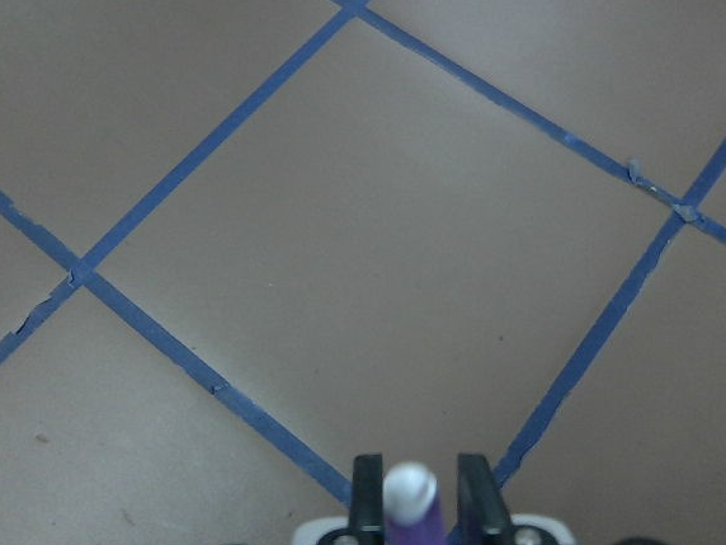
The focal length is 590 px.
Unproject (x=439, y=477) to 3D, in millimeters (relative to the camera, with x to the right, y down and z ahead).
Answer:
(38, 101, 290)

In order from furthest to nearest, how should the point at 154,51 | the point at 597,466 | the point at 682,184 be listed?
the point at 154,51
the point at 682,184
the point at 597,466

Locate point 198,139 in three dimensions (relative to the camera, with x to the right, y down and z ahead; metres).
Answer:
(-0.100, -0.081, 0.362)

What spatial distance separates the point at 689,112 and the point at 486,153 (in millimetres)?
133

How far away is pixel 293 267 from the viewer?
331 millimetres

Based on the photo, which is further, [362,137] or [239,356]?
[362,137]

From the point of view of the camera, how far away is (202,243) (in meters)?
0.337

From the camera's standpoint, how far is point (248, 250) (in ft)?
1.100

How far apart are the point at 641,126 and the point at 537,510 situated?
0.778ft

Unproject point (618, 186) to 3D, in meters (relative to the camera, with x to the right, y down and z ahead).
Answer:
(0.152, -0.051, 0.347)

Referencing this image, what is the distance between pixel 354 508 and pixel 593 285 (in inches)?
9.46

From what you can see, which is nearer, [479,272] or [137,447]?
[137,447]

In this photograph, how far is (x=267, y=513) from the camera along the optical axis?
0.935ft

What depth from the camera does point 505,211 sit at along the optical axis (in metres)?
0.342

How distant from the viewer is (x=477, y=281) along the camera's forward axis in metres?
0.327

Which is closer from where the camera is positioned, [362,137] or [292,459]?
[292,459]

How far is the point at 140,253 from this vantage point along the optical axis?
33.5 cm

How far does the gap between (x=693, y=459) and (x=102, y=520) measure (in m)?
0.293

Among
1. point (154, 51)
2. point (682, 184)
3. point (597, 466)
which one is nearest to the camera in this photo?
point (597, 466)

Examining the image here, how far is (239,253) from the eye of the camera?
33.5 cm

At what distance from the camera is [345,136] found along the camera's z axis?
362mm

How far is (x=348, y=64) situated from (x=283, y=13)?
0.061 meters

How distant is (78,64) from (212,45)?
0.087 metres
